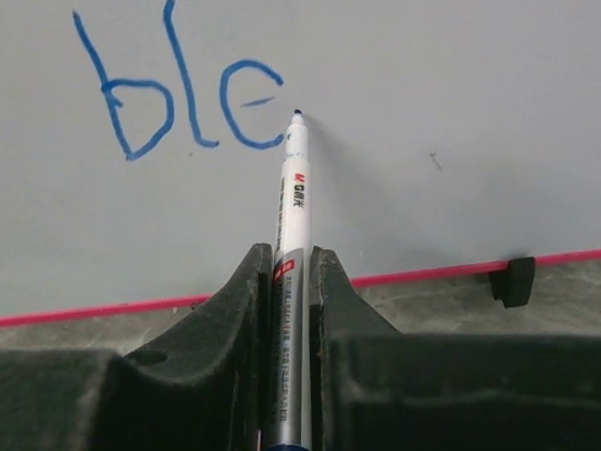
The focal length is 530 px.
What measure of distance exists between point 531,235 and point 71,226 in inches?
8.36

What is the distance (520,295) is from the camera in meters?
0.274

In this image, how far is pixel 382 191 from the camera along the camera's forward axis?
23.5 centimetres

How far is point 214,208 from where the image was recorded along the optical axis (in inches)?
9.15

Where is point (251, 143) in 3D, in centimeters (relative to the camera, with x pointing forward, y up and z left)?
(21.5, 3.3, 2.0)

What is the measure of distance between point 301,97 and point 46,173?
0.350ft

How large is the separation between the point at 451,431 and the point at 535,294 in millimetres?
298

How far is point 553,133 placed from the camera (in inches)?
8.81

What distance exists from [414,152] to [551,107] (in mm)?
60

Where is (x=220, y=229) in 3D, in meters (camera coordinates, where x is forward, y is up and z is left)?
(0.239, -0.001, 0.035)

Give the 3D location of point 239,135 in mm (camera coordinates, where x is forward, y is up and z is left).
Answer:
(213, 36, 24)

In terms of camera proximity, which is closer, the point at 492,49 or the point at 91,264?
the point at 492,49

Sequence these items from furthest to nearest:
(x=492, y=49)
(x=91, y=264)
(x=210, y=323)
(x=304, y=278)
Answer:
(x=91, y=264), (x=492, y=49), (x=304, y=278), (x=210, y=323)

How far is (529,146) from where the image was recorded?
8.93 inches

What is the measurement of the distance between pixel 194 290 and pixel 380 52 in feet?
0.460

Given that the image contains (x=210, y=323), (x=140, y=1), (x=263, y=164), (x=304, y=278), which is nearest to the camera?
(x=210, y=323)

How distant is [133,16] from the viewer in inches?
7.14

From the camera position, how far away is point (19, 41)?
18.4cm

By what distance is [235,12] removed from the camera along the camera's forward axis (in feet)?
0.600

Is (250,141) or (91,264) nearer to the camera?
(250,141)

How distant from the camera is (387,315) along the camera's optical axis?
0.958ft

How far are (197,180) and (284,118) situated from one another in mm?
45
